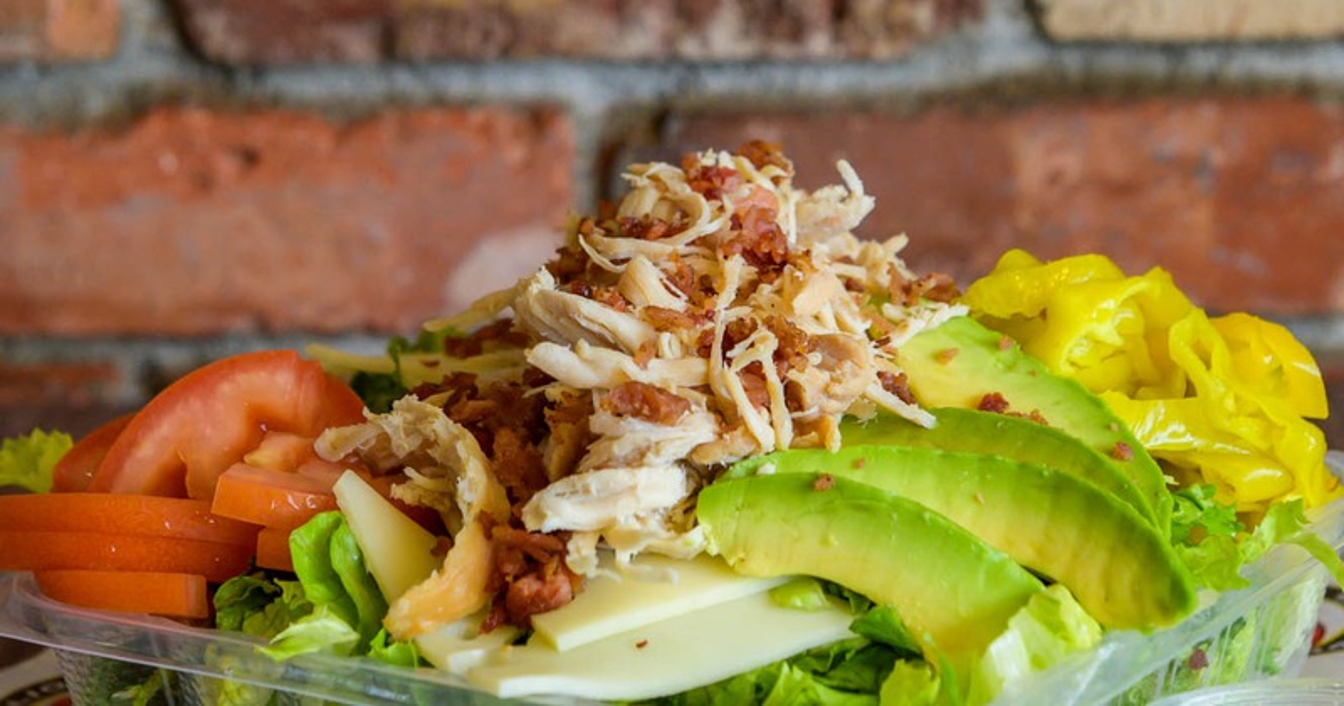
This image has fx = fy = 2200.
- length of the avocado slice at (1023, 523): 8 cm
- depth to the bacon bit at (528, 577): 38 cm
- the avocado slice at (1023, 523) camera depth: 39 cm
